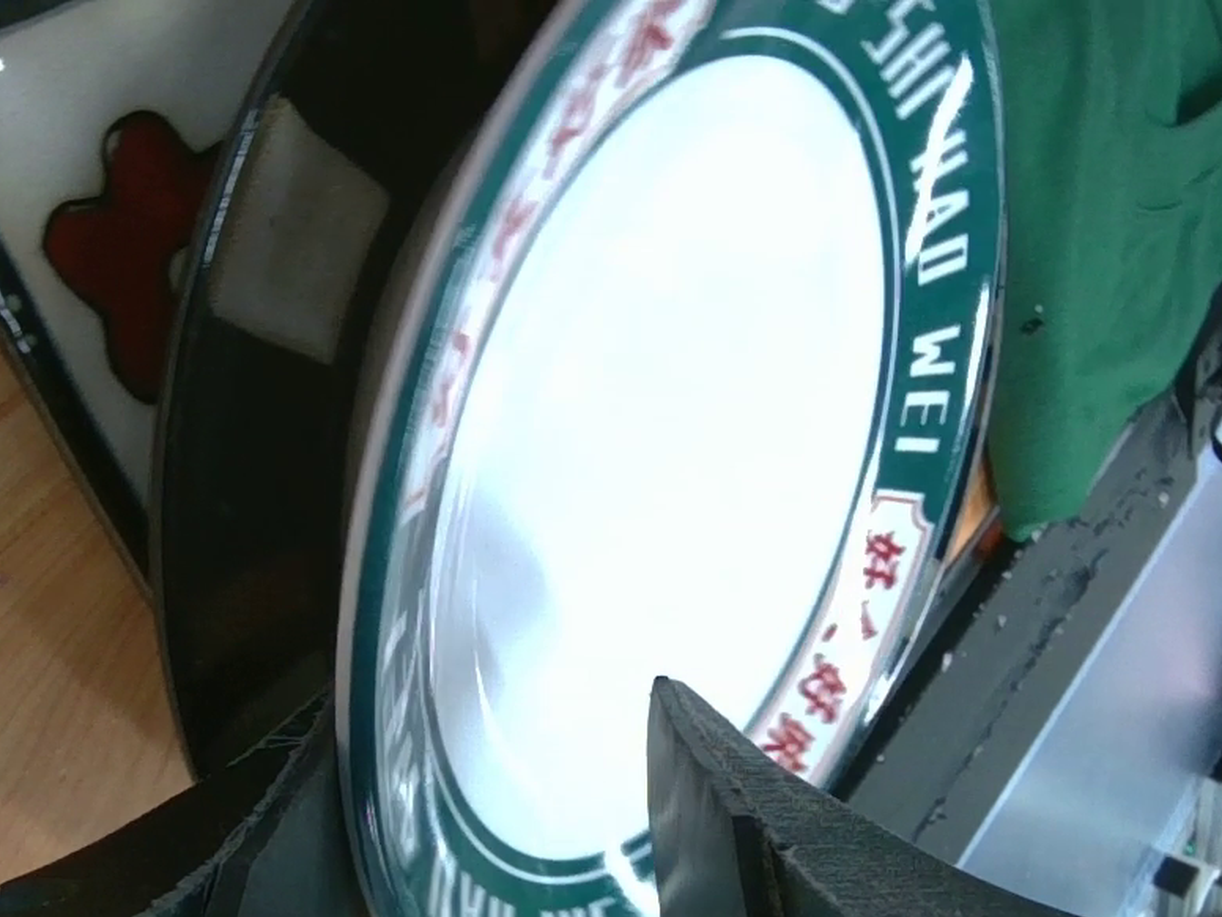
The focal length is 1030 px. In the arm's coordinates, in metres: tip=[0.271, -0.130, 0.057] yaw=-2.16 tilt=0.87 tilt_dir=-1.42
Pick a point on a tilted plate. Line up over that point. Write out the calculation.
Tilted plate: pixel (679, 402)
Where the gripper would land: (467, 683)
Gap right in the picture: about 0.053 m
Gap up in the picture: about 0.037 m
Picture right, in the arm's axes = (cos(yaw), sin(yaw)) = (cos(-2.16), sin(-2.16)) = (-0.556, -0.831)
Picture up, in the arm's axes = (-sin(yaw), cos(yaw)) = (0.831, -0.556)
Move = gap right * picture right + gap up * picture up = 0.053 * (-0.556, -0.831) + 0.037 * (0.831, -0.556) = (0.001, -0.065) m
Goal = tip + move = (0.271, -0.130) + (0.001, -0.065) = (0.272, -0.195) m
Length of the move = sqrt(0.001^2 + (-0.065)^2) = 0.065 m
Lined up before the move (within 0.02 m)? 0.065 >= 0.02, so no
